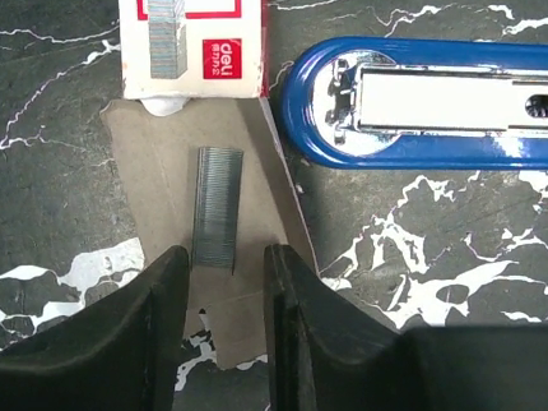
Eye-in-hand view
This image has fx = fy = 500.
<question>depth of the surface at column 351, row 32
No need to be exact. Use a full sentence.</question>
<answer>The surface at column 351, row 32 sits 14 centimeters from the camera.</answer>
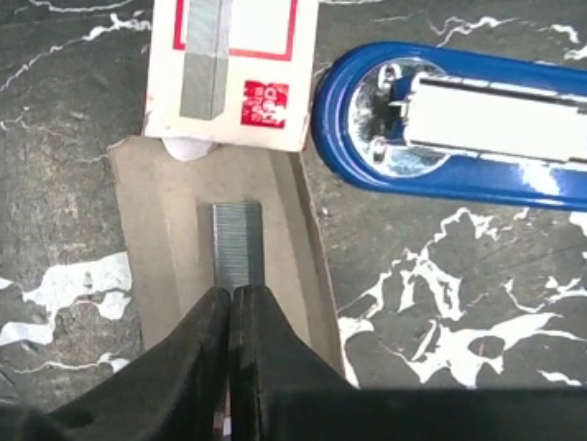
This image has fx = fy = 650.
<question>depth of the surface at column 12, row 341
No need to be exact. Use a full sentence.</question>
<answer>The surface at column 12, row 341 sits 16 centimeters from the camera.</answer>
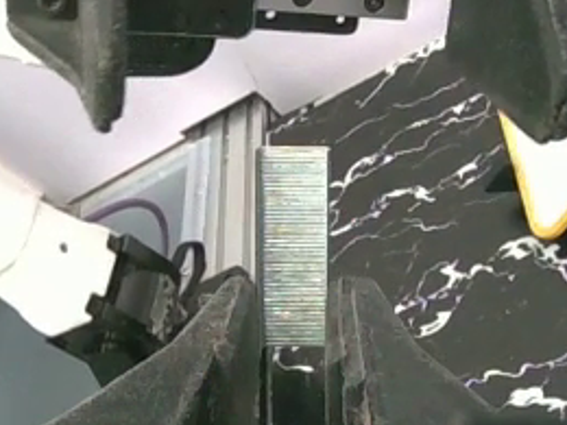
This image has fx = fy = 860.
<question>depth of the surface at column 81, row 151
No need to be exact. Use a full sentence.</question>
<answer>The surface at column 81, row 151 sits 92 centimeters from the camera.</answer>
